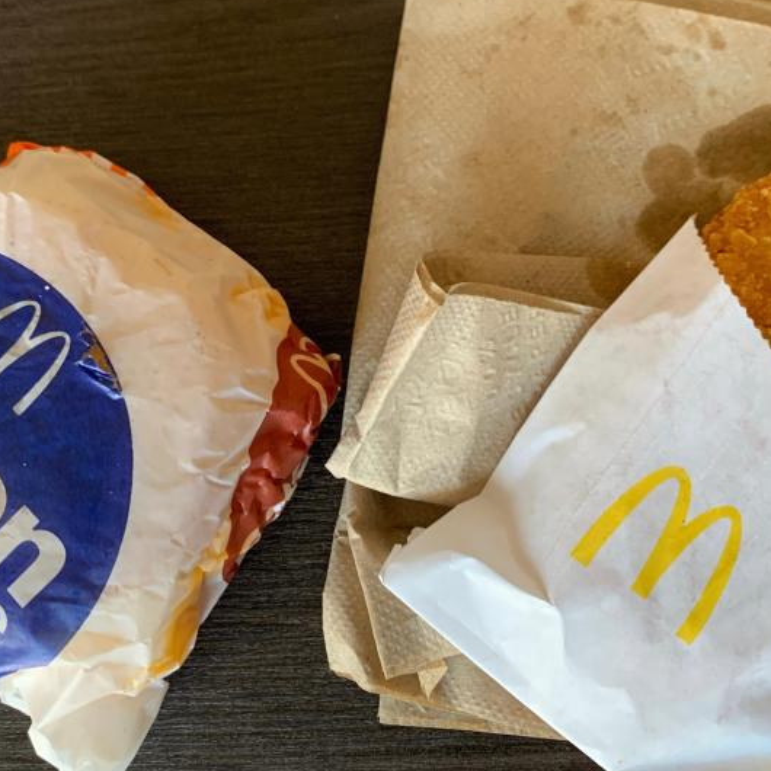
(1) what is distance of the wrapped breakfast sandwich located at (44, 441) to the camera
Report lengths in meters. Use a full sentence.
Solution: From the viewpoint of this photo, the wrapped breakfast sandwich located at (44, 441) is 0.327 m away.
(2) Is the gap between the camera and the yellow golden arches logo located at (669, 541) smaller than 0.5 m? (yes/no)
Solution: yes
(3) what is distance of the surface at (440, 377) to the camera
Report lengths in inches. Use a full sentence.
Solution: The surface at (440, 377) lies at roughly 13.1 in from the camera.
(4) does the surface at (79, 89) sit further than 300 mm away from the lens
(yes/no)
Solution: yes
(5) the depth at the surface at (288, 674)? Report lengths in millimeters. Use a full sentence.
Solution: Along the camera's viewing axis, the surface at (288, 674) is 372 mm out.
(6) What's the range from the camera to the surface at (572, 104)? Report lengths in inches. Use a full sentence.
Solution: The depth of the surface at (572, 104) is 14.7 in.
